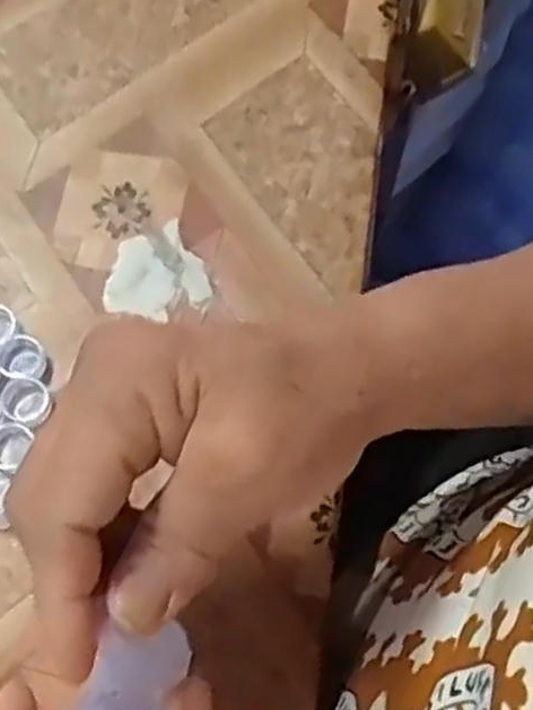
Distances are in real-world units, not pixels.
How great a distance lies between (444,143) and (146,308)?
0.62 meters

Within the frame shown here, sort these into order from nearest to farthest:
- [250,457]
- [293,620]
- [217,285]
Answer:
[250,457] → [293,620] → [217,285]

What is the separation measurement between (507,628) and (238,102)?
0.978ft

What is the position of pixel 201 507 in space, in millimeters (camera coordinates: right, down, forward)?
(-17, 41, 225)

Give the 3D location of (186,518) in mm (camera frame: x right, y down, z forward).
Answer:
(-22, 45, 228)

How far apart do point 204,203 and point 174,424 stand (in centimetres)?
20.4

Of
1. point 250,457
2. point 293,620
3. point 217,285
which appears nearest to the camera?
point 250,457

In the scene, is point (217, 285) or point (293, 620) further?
point (217, 285)

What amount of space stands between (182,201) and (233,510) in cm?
21.8

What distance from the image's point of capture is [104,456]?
22.0 centimetres

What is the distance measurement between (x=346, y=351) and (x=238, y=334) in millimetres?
34

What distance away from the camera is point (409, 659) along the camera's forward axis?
0.28 meters

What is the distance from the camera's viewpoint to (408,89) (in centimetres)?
46.6

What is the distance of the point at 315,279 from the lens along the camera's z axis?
392 mm

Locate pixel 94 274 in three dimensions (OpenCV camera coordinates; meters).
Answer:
(-0.079, -0.035, 0.395)

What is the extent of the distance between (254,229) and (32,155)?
0.378 ft

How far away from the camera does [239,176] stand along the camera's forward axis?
1.367ft

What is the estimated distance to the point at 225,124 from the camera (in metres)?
0.43

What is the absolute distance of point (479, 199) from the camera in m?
0.87

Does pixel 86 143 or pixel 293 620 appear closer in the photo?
pixel 293 620

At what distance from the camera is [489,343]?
0.28 meters

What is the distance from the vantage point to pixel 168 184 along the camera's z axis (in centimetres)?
41.4
